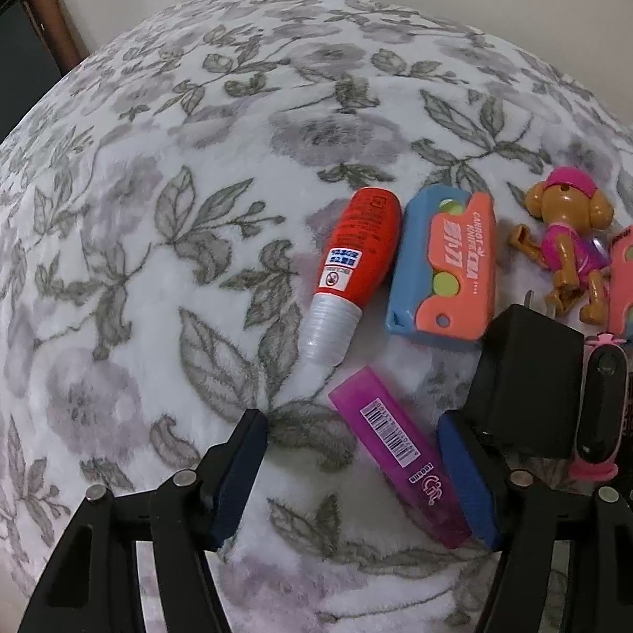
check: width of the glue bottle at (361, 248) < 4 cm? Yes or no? Yes.
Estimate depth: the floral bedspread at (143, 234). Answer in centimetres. 13.9 cm.
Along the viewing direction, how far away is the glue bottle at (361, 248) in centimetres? 11.6 cm.
